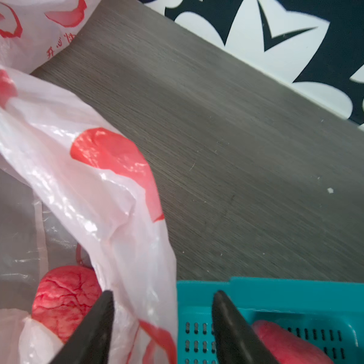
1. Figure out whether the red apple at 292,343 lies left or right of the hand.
right
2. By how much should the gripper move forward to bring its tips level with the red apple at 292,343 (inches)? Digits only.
1.4
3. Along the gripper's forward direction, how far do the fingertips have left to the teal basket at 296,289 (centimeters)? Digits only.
2.8
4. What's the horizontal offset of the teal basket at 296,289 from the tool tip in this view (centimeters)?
right: 8.1
